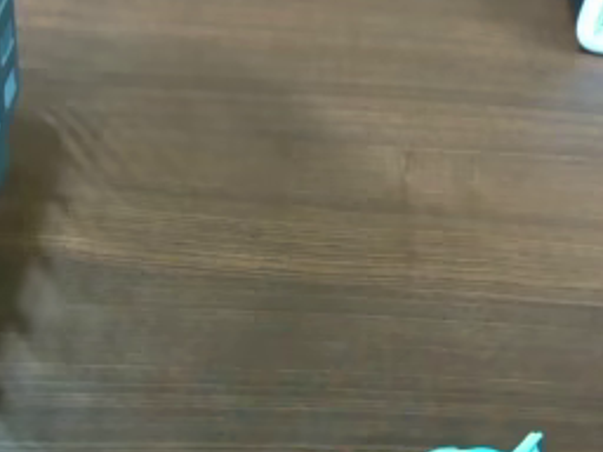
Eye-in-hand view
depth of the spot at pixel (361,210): 39.1 centimetres
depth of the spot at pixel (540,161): 43.4 centimetres
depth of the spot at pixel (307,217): 38.3 centimetres
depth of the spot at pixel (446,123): 44.9 centimetres
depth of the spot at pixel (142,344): 32.0 centimetres
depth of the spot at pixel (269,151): 41.5 centimetres
